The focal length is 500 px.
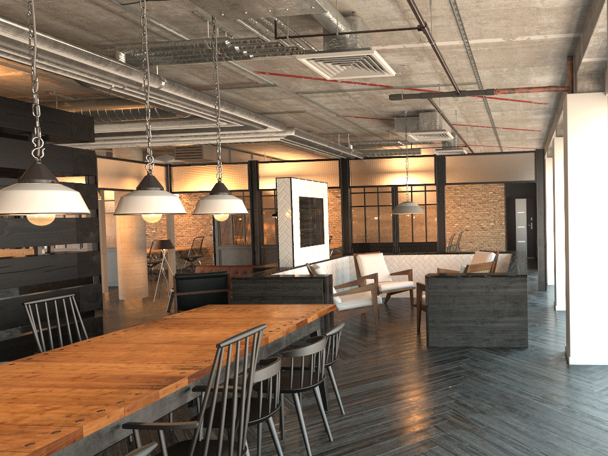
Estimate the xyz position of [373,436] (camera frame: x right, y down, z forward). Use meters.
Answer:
(0.47, 1.44, 3.43)

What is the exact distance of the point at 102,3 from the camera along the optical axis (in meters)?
4.22

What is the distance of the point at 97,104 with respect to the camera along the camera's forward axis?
275 inches

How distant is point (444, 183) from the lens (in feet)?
31.2

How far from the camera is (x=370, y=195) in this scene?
1128 cm

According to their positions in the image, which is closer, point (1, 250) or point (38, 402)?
point (38, 402)

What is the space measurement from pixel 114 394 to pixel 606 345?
4.06 metres

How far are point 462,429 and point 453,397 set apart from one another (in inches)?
25.4

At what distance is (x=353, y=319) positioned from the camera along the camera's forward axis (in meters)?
7.54

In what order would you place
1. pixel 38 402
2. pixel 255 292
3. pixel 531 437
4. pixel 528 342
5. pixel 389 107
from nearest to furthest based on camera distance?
pixel 38 402 → pixel 531 437 → pixel 528 342 → pixel 255 292 → pixel 389 107

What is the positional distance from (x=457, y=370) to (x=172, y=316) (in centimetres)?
251

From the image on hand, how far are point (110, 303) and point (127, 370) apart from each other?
8686mm

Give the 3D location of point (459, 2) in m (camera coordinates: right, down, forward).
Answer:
(1.11, -1.69, 3.57)

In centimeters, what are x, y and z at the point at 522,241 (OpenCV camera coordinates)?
(716, 45, 1555)

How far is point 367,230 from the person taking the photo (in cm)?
1132

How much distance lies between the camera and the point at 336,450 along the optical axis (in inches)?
130

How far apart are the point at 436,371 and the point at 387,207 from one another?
6731mm

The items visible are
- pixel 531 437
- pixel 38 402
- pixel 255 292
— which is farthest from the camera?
pixel 255 292

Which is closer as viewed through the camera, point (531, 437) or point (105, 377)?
point (105, 377)

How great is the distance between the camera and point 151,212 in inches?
122

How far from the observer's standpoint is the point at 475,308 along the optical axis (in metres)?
5.34

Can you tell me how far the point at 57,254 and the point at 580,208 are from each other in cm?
548
